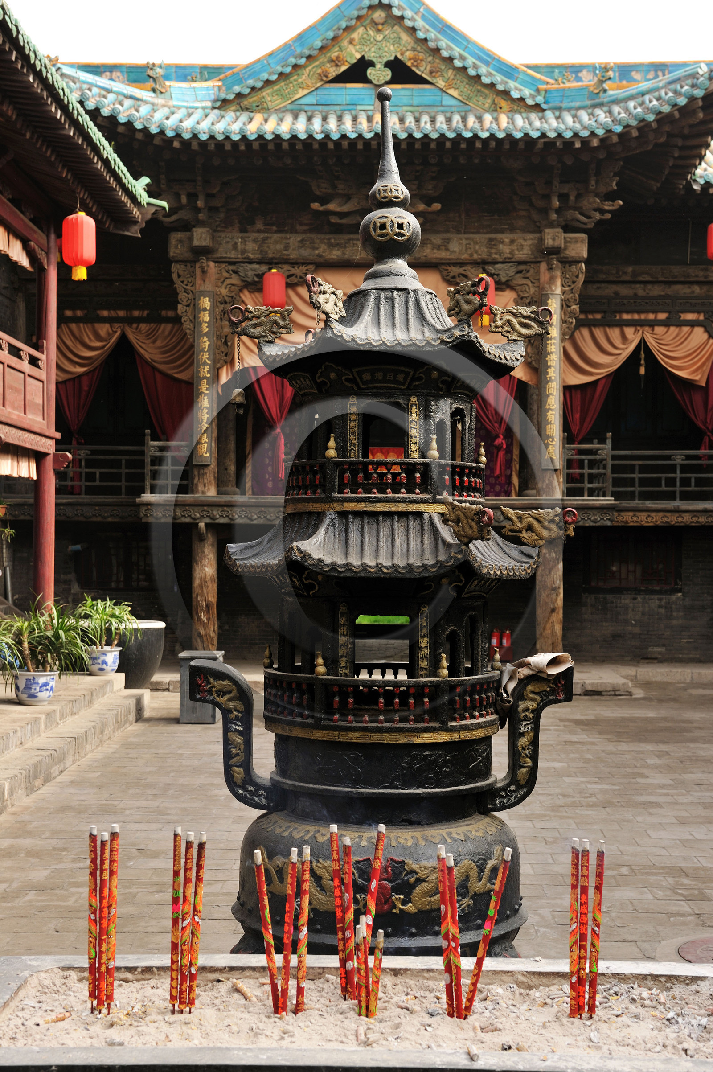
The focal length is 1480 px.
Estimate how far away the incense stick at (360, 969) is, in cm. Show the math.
Endpoints: (360, 923), (361, 1015)
True size ≈ 18.4 cm
Size in the image = sqrt((361 - 360)^2 + (1015 - 923)^2) = 92 px
Depth = focal length * true size / size in the image = 1480 * 18.4 / 92 = 296.0 cm
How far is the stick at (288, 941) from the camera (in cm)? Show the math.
Endpoints: (294, 847), (282, 1014)
True size ≈ 34.4 cm
Size in the image = sqrt((294 - 282)^2 + (1014 - 847)^2) = 167 px
Depth = focal length * true size / size in the image = 1480 * 34.4 / 167 = 304.9 cm
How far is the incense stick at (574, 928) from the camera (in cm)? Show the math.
Endpoints: (574, 837), (573, 1017)
True size ≈ 33.0 cm
Size in the image = sqrt((574 - 573)^2 + (1017 - 837)^2) = 180 px
Depth = focal length * true size / size in the image = 1480 * 33.0 / 180 = 271.3 cm
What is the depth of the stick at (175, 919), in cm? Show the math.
Endpoints: (178, 825), (173, 1013)
True size ≈ 37.8 cm
Size in the image = sqrt((178 - 173)^2 + (1013 - 825)^2) = 188 px
Depth = focal length * true size / size in the image = 1480 * 37.8 / 188 = 297.6 cm
